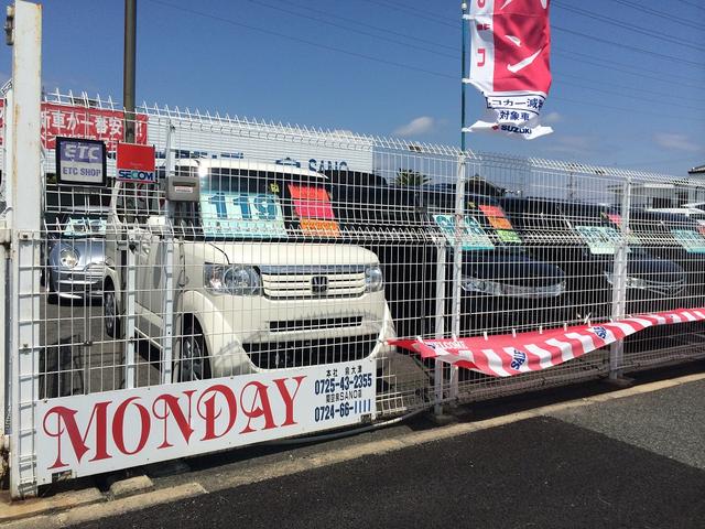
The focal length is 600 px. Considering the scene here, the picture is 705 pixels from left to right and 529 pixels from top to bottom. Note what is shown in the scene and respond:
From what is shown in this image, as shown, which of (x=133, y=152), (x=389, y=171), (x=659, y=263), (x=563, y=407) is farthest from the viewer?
(x=659, y=263)

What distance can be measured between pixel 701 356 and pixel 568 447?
3670mm

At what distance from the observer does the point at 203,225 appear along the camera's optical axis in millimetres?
4020

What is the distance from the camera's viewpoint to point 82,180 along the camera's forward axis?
3.57m

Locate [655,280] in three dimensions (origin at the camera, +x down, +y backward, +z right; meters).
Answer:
(0.18, -6.85, 3.46)

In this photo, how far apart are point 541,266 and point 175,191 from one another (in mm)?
3503

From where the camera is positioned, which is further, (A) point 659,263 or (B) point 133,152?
(A) point 659,263

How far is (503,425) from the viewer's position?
16.5 ft

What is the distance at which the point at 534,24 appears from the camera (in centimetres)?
577

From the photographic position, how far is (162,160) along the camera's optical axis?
395 centimetres

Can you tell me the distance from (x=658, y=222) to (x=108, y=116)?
599 cm

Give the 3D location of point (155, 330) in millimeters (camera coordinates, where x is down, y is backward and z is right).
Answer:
(493, -4523, -1479)

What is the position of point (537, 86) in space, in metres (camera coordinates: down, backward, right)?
(-1.72, -5.80, 1.78)

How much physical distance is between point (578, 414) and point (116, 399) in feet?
12.9

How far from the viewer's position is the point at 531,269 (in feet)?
18.5

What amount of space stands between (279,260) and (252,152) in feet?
2.57

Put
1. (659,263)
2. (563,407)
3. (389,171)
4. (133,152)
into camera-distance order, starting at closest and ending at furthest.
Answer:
1. (133,152)
2. (389,171)
3. (563,407)
4. (659,263)

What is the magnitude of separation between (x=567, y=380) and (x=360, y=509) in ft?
11.6

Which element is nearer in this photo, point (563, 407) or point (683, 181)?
point (563, 407)

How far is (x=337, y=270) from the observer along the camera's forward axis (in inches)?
180

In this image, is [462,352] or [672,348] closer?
[462,352]

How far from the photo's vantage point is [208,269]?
4184 millimetres

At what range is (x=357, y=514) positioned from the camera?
3.47m
